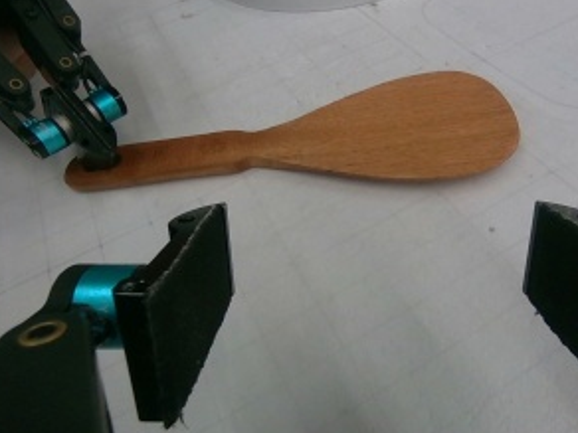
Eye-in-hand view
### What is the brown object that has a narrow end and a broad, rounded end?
It is a wooden spatula.

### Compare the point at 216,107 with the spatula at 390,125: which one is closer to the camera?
Going with the spatula at 390,125.

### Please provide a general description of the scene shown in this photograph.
A wooden spatula lies across a pale, lightly marked surface, with the end of its handle at a black and teal robotic mechanism in the upper left. The open black jaws of another gripper are visible in the foreground. Part of a pale, rounded object can be seen at the top edge.

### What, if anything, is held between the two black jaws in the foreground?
Nothing is held between the foreground jaws, which are open.

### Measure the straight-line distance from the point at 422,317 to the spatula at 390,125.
Around 97 millimetres, point to point.

